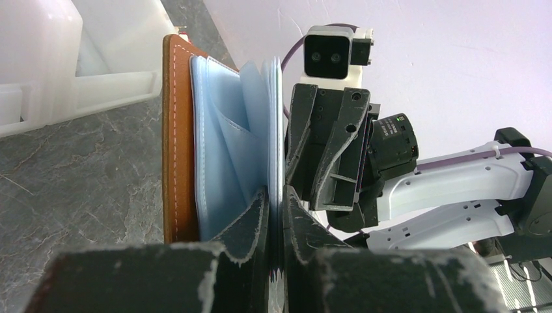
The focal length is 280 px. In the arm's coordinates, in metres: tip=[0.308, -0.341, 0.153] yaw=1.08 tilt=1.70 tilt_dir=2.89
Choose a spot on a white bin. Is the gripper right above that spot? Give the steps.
White bin: pixel (66, 30)
Spot straight below the gripper: (92, 270)
Offset right in the image ≈ -0.117 m
Offset up in the image ≈ 0.050 m
Image right, in the arm's axes = (cos(yaw), sin(yaw)) = (cos(1.08), sin(1.08)) = (0.471, 0.882)
Image up, in the arm's axes = (-sin(yaw), cos(yaw)) = (-0.882, 0.471)
Move = offset right × image right + offset up × image up = -0.117 × (0.471, 0.882) + 0.050 × (-0.882, 0.471) = (-0.099, -0.080) m
Target = tip + move = (0.308, -0.341) + (-0.099, -0.080) = (0.209, -0.421) m
Length of the move = √((-0.099)² + (-0.080)²) = 0.127 m
Lined up (within 0.02 m)? 0.127 ≥ 0.02, so no
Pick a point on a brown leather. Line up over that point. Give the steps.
Brown leather: pixel (181, 226)
Spot straight below the gripper: (92, 270)
Offset right in the image ≈ -0.028 m (measured in the arm's xy plane; from this camera angle, the point appears right of the landing spot)
Offset up in the image ≈ -0.032 m (measured in the arm's xy plane; from this camera angle, the point appears above the landing spot)
Image right, in the arm's axes = (cos(yaw), sin(yaw)) = (cos(1.08), sin(1.08)) = (0.471, 0.882)
Image up, in the arm's axes = (-sin(yaw), cos(yaw)) = (-0.882, 0.471)
Move = offset right × image right + offset up × image up = -0.028 × (0.471, 0.882) + (-0.032) × (-0.882, 0.471) = (0.015, -0.040) m
Target = tip + move = (0.308, -0.341) + (0.015, -0.040) = (0.323, -0.381) m
Length of the move = √(0.015² + (-0.040)²) = 0.043 m
Lined up to begin with (within 0.02 m)? 0.043 ≥ 0.02, so no
